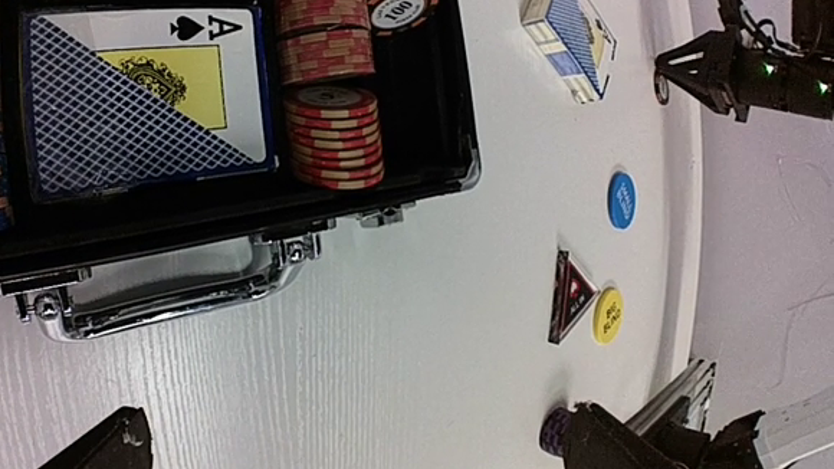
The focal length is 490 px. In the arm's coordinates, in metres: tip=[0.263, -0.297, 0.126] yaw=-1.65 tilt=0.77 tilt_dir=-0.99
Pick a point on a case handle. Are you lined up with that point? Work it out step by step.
Case handle: pixel (117, 310)
Spot straight below the gripper: (187, 321)
Gap right in the image ≈ -0.029 m
Gap up in the image ≈ 0.006 m
Image right, in the arm's axes = (cos(yaw), sin(yaw)) = (cos(-1.65), sin(-1.65)) = (-0.079, -0.997)
Image up, in the arm's axes = (-sin(yaw), cos(yaw)) = (0.997, -0.079)
Move = gap right × image right + gap up × image up = -0.029 × (-0.079, -0.997) + 0.006 × (0.997, -0.079) = (0.008, 0.028) m
Goal = tip + move = (0.263, -0.297) + (0.008, 0.028) = (0.271, -0.269) m
Length of the move = √(0.008² + 0.028²) = 0.029 m
Lined up (within 0.02 m)? 0.029 ≥ 0.02, so no
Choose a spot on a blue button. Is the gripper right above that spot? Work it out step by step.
Blue button: pixel (621, 194)
Spot straight below the gripper: (187, 321)
Gap right in the image ≈ 0.369 m
Gap up in the image ≈ 0.048 m
Image right, in the arm's axes = (cos(yaw), sin(yaw)) = (cos(-1.65), sin(-1.65)) = (-0.079, -0.997)
Image up, in the arm's axes = (-sin(yaw), cos(yaw)) = (0.997, -0.079)
Move = gap right × image right + gap up × image up = 0.369 × (-0.079, -0.997) + 0.048 × (0.997, -0.079) = (0.019, -0.372) m
Goal = tip + move = (0.263, -0.297) + (0.019, -0.372) = (0.282, -0.669) m
Length of the move = √(0.019² + (-0.372)²) = 0.372 m
Lined up (within 0.02 m)? 0.372 ≥ 0.02, so no
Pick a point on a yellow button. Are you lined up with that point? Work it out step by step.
Yellow button: pixel (608, 314)
Spot straight below the gripper: (187, 321)
Gap right in the image ≈ 0.354 m
Gap up in the image ≈ -0.057 m
Image right, in the arm's axes = (cos(yaw), sin(yaw)) = (cos(-1.65), sin(-1.65)) = (-0.079, -0.997)
Image up, in the arm's axes = (-sin(yaw), cos(yaw)) = (0.997, -0.079)
Move = gap right × image right + gap up × image up = 0.354 × (-0.079, -0.997) + (-0.057) × (0.997, -0.079) = (-0.085, -0.348) m
Goal = tip + move = (0.263, -0.297) + (-0.085, -0.348) = (0.178, -0.645) m
Length of the move = √((-0.085)² + (-0.348)²) = 0.358 m
Lined up (within 0.02 m)? 0.358 ≥ 0.02, so no
